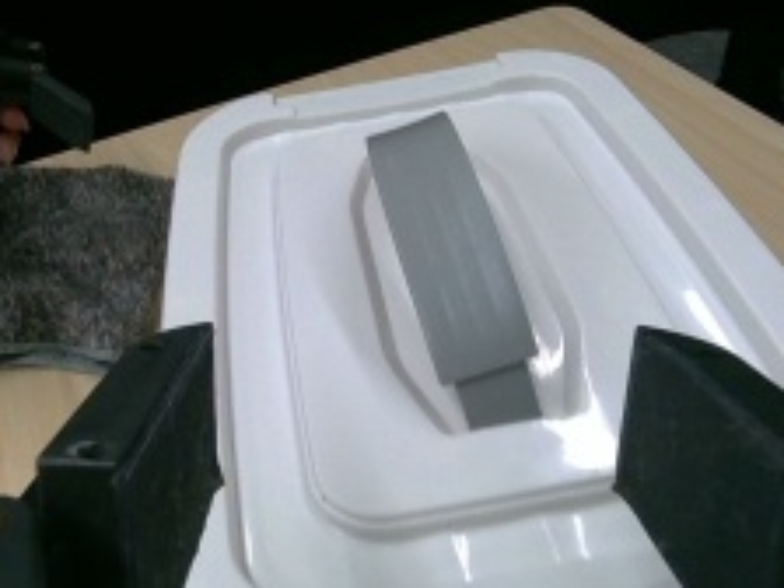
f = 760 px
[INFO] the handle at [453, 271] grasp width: 0.024 meters
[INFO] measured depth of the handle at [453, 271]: 0.184 meters
